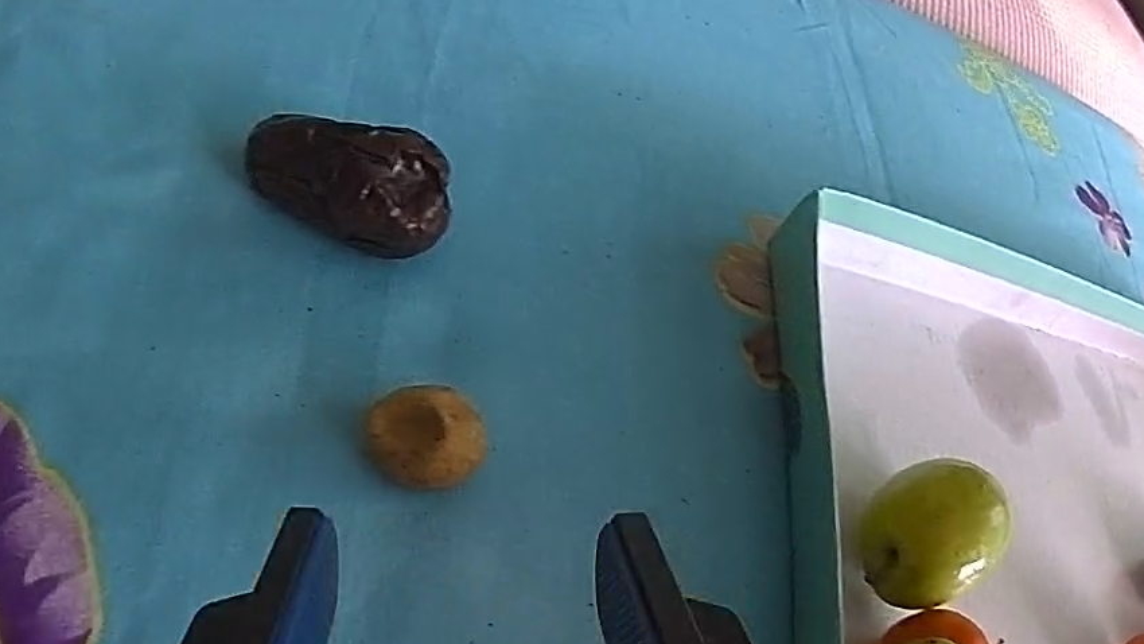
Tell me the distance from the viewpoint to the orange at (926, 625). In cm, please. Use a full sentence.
The depth of the orange at (926, 625) is 17.4 cm.
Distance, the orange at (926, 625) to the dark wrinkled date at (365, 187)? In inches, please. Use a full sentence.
A string stretched from the orange at (926, 625) to the dark wrinkled date at (365, 187) would measure 7.0 in.
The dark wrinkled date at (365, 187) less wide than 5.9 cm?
Yes.
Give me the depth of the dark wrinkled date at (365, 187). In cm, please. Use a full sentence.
The dark wrinkled date at (365, 187) has a depth from the camera of 19.5 cm.
